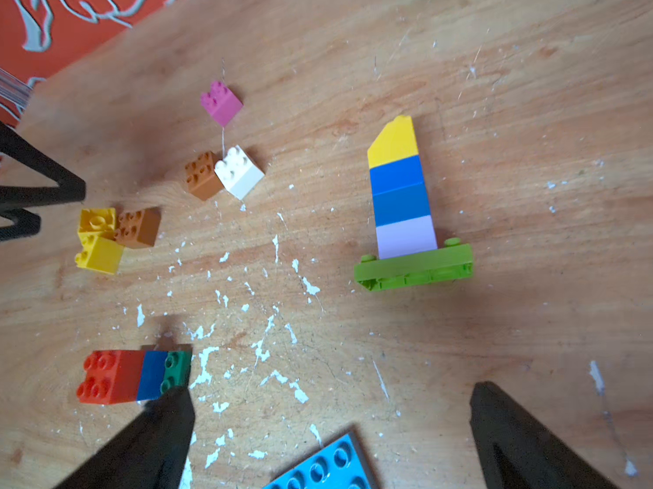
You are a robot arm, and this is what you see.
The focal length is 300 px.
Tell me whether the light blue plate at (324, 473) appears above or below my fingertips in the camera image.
Below.
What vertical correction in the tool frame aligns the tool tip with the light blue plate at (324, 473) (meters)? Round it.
Down by 0.09 m.
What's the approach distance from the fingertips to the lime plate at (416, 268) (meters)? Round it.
0.07 m.
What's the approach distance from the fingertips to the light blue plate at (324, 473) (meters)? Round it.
0.03 m.
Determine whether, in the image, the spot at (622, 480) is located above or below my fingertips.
Below.
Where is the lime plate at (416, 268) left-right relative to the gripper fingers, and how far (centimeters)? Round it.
Right by 4 cm.
